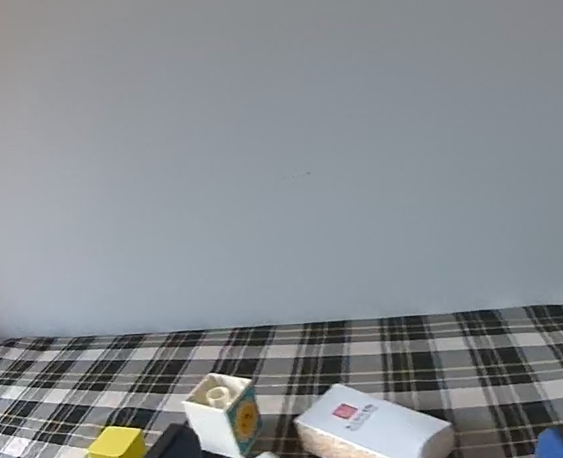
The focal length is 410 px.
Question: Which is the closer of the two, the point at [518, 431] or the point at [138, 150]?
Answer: the point at [518, 431]

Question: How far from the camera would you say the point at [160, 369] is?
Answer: 32.9 cm

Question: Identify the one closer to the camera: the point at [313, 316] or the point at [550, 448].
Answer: the point at [550, 448]

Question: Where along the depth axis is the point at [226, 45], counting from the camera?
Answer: 33.3 cm

